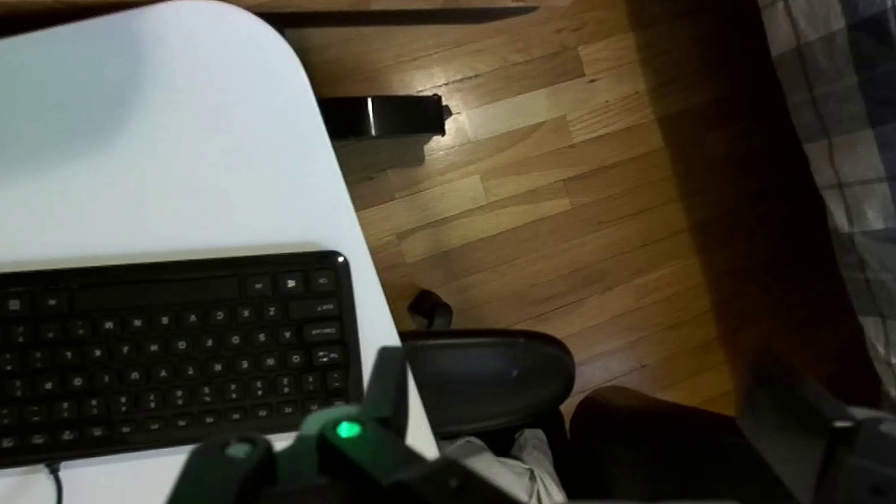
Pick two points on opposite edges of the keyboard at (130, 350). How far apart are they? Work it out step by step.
Actual size ≈ 13.6 cm
Endpoints: (124, 265), (138, 449)
Size in the image = √((138 - 124)² + (449 - 265)²) = 185 px
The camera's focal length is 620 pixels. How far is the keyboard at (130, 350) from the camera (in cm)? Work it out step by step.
Distance from the camera = focal length · actual size / size in the image = 620 · 13.6 / 185 = 45.6 cm
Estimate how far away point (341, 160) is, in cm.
121.2
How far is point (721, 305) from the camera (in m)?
1.406
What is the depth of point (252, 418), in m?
0.470
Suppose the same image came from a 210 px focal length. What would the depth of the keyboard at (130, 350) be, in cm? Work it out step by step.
Distance from the camera = focal length · actual size / size in the image = 210 · 13.6 / 185 = 15.4 cm
